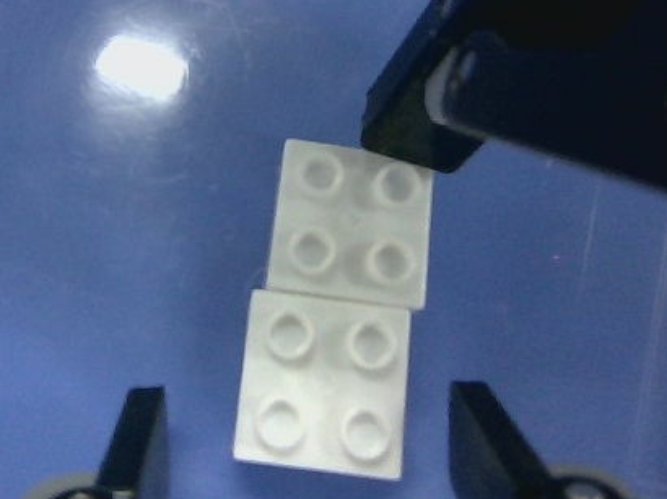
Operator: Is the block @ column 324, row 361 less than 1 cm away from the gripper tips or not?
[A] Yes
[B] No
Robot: B
